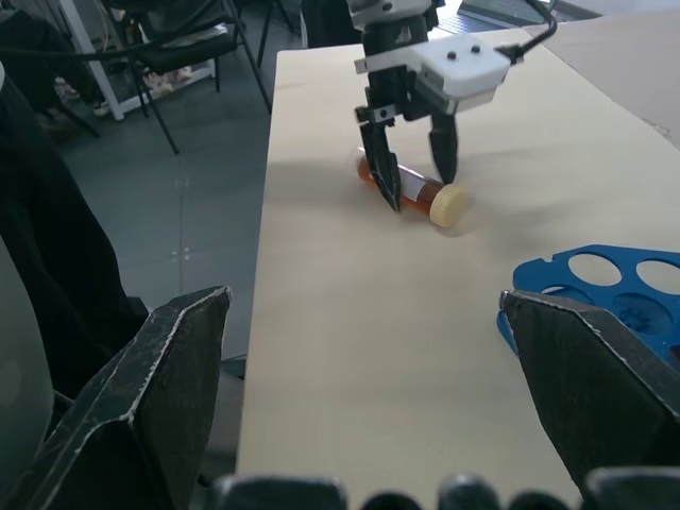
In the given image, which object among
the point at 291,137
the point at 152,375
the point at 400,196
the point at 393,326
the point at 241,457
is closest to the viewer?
the point at 152,375

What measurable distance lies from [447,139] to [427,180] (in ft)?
0.11

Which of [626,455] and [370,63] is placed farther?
[370,63]

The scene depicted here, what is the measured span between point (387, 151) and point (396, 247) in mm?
77

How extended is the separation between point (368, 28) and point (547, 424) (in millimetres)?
288

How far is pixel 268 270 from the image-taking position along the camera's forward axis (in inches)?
12.46

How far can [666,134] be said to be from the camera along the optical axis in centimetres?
40.1

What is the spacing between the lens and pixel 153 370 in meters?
0.06

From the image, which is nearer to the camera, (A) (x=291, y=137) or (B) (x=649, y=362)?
(B) (x=649, y=362)

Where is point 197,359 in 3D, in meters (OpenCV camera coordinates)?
(-0.025, 0.020, 0.077)

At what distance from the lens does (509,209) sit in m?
0.34

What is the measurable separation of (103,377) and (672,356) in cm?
24.8

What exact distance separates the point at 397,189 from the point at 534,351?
0.26 metres

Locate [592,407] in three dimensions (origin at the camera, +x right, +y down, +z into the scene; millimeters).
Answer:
(43, 26, 70)

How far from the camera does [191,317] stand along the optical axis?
0.08 metres

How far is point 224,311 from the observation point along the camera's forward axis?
0.10m

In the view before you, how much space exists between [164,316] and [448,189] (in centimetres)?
28.1

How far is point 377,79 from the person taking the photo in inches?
12.03

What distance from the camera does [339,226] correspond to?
34.4 cm

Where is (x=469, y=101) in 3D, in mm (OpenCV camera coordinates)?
(87, -99, 271)

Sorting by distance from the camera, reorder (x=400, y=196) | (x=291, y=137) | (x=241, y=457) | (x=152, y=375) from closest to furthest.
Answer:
(x=152, y=375)
(x=241, y=457)
(x=400, y=196)
(x=291, y=137)

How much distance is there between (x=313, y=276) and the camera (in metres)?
0.31
